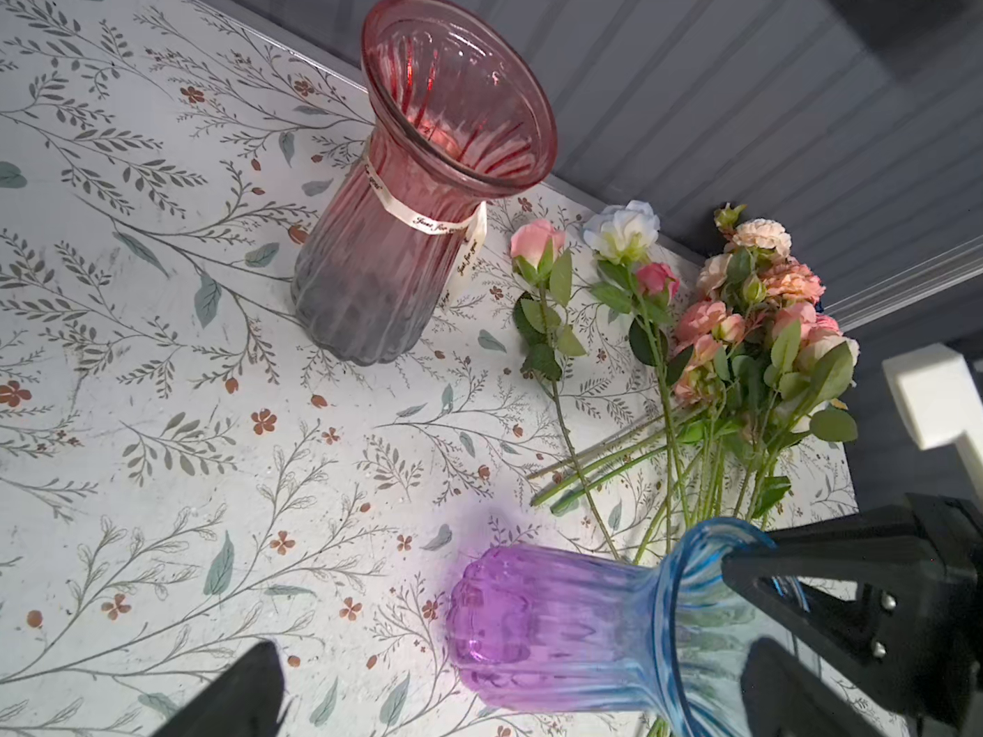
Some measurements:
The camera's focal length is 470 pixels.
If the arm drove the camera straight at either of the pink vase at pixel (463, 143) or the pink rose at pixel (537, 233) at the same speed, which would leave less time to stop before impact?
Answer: the pink vase
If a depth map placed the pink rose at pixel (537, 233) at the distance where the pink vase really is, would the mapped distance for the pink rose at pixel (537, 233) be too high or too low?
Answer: too low
